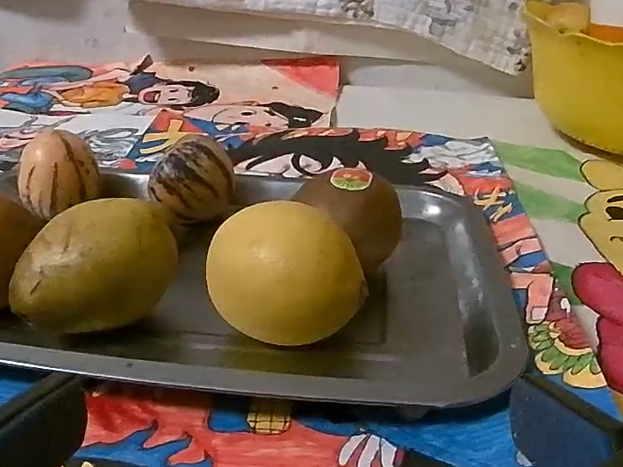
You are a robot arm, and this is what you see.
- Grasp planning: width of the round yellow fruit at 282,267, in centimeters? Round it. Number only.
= 6
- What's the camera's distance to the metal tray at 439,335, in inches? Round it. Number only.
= 11
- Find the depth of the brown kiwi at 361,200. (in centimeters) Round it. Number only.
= 29
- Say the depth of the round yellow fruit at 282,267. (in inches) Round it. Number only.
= 10
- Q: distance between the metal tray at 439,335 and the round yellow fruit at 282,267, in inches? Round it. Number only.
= 3
